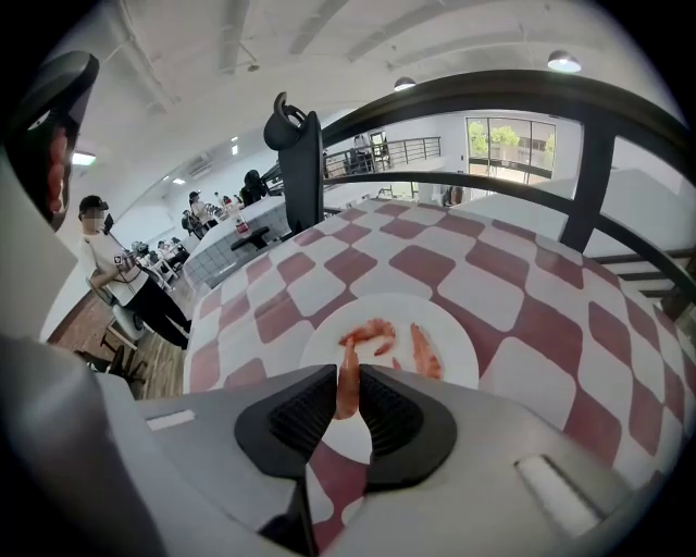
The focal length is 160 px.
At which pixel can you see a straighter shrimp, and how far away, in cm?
[424,350], 12.8 cm

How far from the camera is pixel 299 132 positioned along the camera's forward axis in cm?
40.8

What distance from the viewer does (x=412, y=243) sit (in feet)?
0.822

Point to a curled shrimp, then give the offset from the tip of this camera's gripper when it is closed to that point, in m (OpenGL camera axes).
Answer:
(369, 331), offset (0.028, 0.005, -0.052)

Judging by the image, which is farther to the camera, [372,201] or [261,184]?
[261,184]

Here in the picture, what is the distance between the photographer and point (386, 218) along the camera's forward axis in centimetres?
34.4

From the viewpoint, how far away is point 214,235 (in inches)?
37.25

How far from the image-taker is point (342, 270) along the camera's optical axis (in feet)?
0.827

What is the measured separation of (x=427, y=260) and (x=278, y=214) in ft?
3.073

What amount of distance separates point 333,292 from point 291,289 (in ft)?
0.239

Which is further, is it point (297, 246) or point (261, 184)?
point (261, 184)

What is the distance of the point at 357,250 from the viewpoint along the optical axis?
11.03 inches

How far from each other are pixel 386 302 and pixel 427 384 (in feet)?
0.343

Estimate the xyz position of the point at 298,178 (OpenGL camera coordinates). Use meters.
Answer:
(-0.187, 0.390, -0.543)

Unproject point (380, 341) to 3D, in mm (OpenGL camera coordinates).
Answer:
(30, -55, -150)

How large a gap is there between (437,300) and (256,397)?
176 mm

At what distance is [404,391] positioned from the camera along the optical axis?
6.8 centimetres

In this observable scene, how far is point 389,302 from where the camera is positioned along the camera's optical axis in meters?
0.170

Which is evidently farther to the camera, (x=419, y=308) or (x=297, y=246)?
(x=297, y=246)
